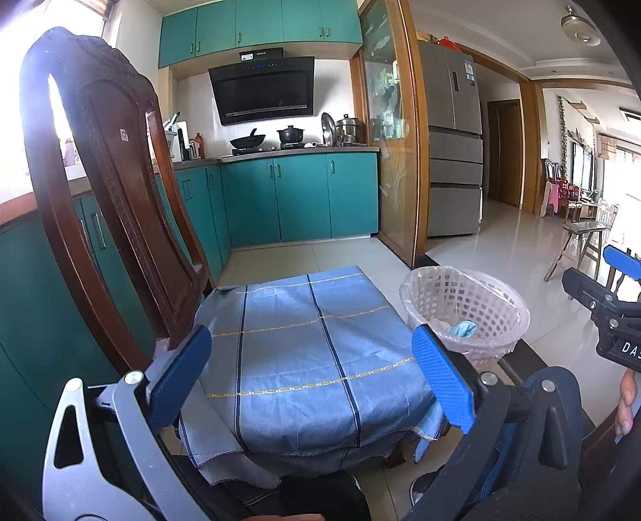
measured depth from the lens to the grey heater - not visible
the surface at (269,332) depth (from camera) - 46.6 cm
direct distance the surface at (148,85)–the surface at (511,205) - 525.3 cm
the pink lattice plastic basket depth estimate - 50.7 cm
